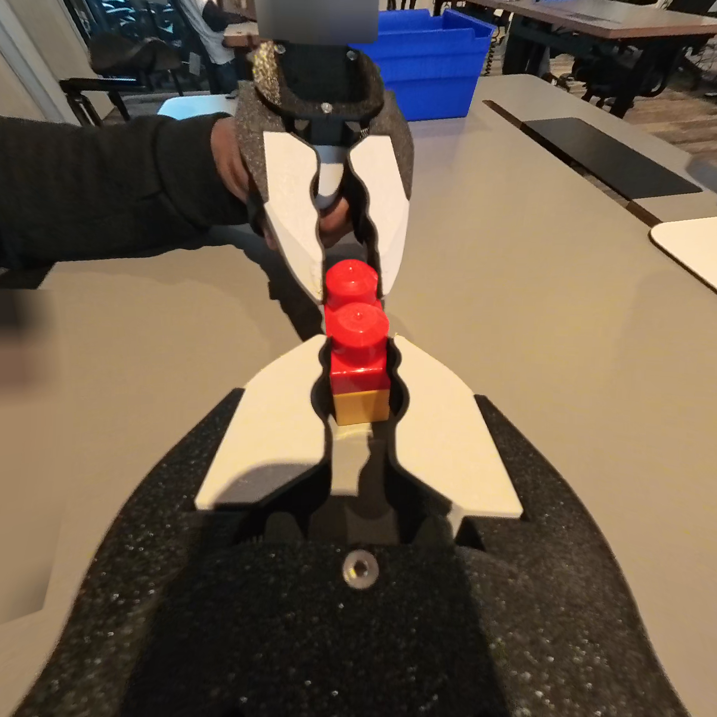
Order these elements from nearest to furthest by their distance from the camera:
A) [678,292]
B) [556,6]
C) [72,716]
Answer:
[72,716] < [678,292] < [556,6]

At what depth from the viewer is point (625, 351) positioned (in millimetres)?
215

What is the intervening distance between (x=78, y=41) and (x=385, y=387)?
4.24 m

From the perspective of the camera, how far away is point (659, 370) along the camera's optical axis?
0.672ft

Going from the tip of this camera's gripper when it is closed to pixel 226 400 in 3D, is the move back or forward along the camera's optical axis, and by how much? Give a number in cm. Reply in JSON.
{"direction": "back", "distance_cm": 5.5}

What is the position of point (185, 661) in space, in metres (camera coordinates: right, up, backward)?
(-0.023, -0.040, -0.039)

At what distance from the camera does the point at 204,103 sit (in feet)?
1.85

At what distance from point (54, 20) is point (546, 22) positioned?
359.0 cm

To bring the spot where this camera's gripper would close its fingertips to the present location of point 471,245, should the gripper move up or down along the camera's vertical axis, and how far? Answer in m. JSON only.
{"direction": "up", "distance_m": 0.099}

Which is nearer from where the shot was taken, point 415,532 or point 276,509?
point 276,509

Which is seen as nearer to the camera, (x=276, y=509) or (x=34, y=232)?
(x=276, y=509)

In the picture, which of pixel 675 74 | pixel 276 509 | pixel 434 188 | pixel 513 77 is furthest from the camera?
pixel 675 74

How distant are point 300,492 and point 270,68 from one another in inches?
8.27

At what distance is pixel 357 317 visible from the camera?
0.450 feet

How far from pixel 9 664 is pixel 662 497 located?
0.31 m

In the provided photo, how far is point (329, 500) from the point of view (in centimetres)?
16.0

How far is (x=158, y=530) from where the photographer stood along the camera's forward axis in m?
0.06

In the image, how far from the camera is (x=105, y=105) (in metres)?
2.65

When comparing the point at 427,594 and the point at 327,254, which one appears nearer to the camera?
the point at 427,594

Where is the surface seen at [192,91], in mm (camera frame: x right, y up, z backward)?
(-1503, 2425, -2730)

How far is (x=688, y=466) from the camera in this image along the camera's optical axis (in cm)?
16.8

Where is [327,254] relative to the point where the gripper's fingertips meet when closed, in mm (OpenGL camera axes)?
(-29, 90, -146)

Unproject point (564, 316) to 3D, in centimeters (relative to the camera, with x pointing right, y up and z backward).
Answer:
(16.1, 3.3, -23.5)

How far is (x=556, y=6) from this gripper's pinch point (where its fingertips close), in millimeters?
3220

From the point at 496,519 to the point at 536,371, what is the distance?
0.18m

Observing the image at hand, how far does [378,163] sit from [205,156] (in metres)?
0.16

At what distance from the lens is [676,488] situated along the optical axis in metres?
0.16
